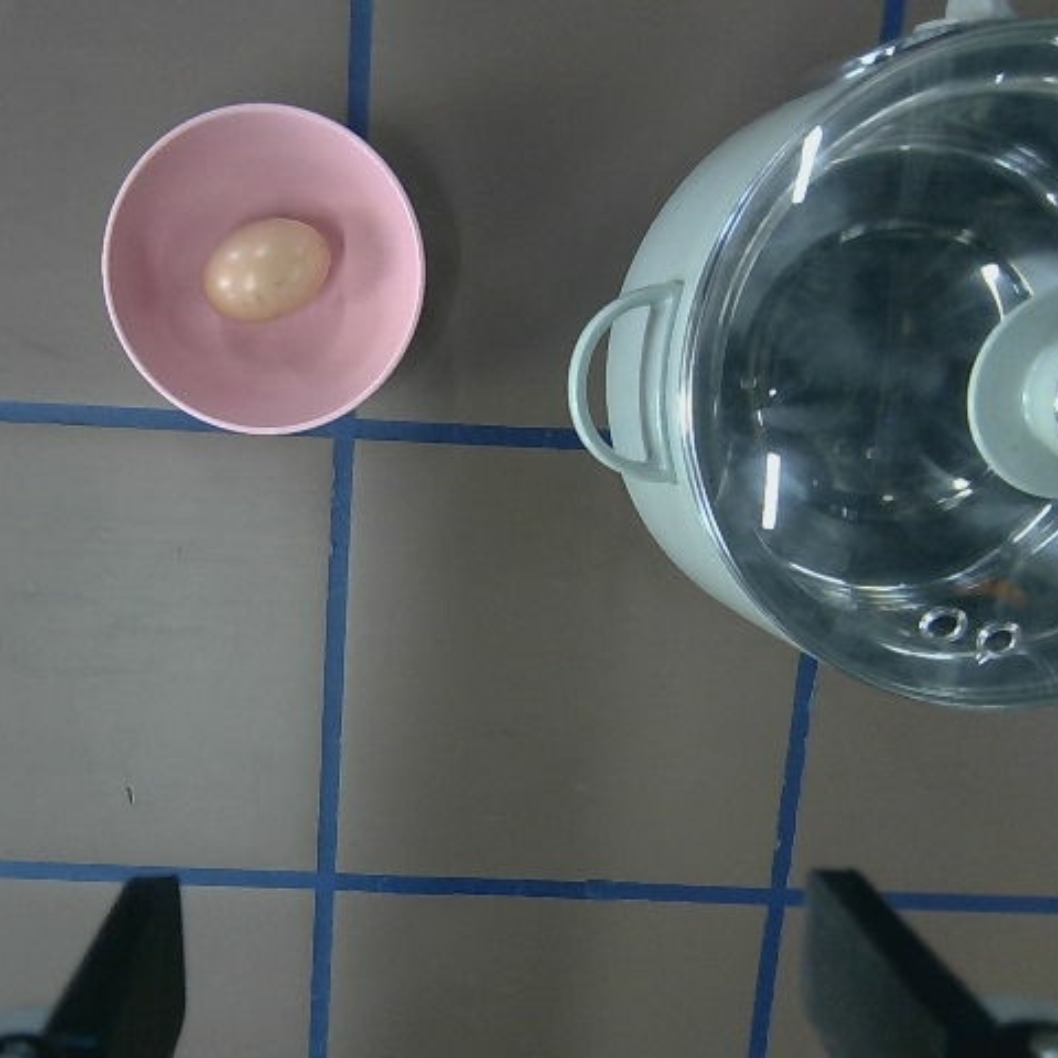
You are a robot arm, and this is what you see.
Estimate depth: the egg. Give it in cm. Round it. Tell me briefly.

44 centimetres or so.

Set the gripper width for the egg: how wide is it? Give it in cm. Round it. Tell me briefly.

I'd estimate 5 centimetres.

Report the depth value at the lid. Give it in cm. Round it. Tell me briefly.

Looks like 43 centimetres.

